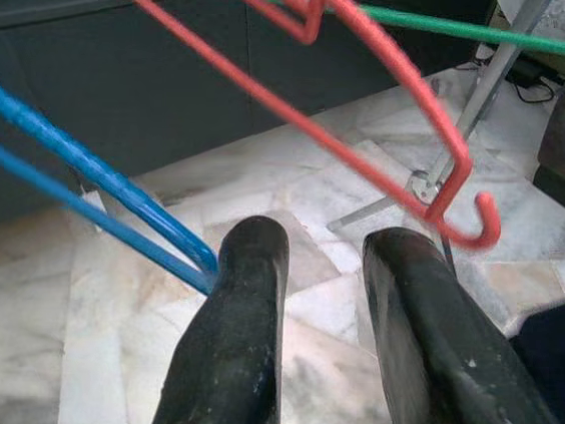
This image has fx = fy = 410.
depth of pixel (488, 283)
roughly 96 centimeters

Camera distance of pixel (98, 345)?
roughly 84 centimeters

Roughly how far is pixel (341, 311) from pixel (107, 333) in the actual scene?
roughly 50 centimeters

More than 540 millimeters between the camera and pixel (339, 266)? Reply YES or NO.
YES

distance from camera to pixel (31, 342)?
roughly 85 centimeters

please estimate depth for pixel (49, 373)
roughly 81 centimeters

